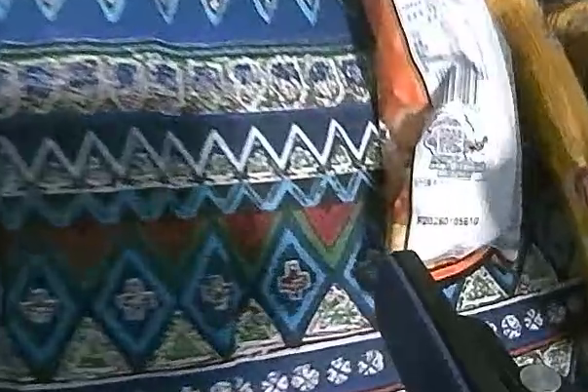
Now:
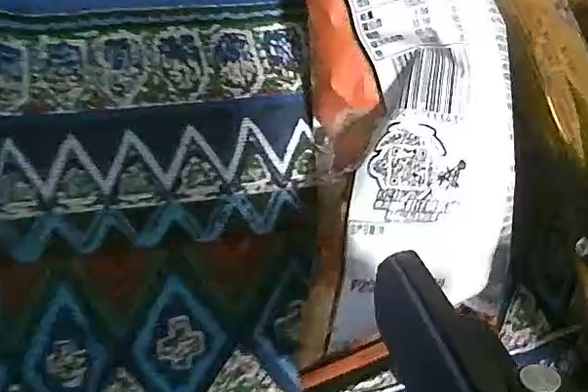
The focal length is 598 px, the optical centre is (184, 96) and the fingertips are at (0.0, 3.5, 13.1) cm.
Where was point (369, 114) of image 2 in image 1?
[420, 111]
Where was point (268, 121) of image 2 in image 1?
[348, 122]
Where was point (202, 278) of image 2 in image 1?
[307, 233]
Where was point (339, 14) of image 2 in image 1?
[399, 43]
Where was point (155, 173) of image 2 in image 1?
[272, 157]
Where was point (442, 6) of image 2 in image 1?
[467, 35]
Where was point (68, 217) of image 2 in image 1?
[214, 188]
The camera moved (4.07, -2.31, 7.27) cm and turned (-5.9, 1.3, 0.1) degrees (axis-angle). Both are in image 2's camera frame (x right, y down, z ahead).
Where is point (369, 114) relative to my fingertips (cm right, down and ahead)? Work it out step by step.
In image 1: (420, 111)
Lens distortion: noticeable, but triangulation still works here
Without the rotation = (420, 111) rotated by (5.9, -1.3, -0.1) degrees = (405, 49)
Parallax in y = 49 - 114 = -65 px
Pixels from centre = 49 - 96 = -47 px
Depth = (focal length * move down - pixels from centre * move ahead) / parallax = (598 * (-2.31) - (-47) * 7.27) / (-65) = (-1381.38 - (-341.69)) / (-65) = -1039.69 / (-65) = 16.0 cm
Right of the camera ≈ 5.1 cm
Down from the camera ≈ 0.5 cm
Offset = (right, down, depth) - fingertips = (5.1, 0.5, 16.0) - (0.0, 3.5, 13.1) = (5.1, -3.0, 2.9) cm
Between the fingers? no
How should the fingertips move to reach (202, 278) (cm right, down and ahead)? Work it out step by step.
In image 1: (307, 233)
Lens distortion: small
Without the rotation = (307, 233) rotated by (5.9, -1.3, -0.1) degrees = (291, 169)
Parallax in y = 169 - 278 = -109 px
Pixels from centre = 169 - 96 = 73 px
Depth = (focal length * move down - pixels from centre * move ahead) / parallax = (598 * (-2.31) - 73 * 7.27) / (-109) = (-1381.38 - 530.71) / (-109) = -1912.09 / (-109) = 17.5 cm
Right of the camera ≈ 0.5 cm
Down from the camera ≈ 5.5 cm
Offset = (right, down, depth) - fingertips = (0.5, 5.5, 17.5) - (0.0, 3.5, 13.1) = (0.5, 2.0, 4.4) cm
Between the fingers? no
